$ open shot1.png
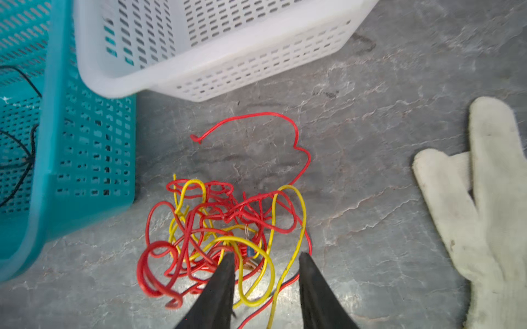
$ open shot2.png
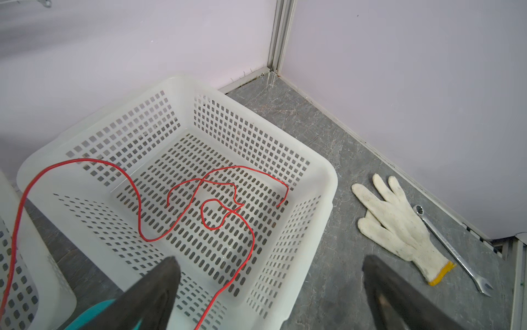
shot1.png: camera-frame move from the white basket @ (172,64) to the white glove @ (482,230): 25 cm right, 12 cm down and 3 cm forward
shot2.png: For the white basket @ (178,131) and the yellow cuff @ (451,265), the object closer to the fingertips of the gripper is the white basket.
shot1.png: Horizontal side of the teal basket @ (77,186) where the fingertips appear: right
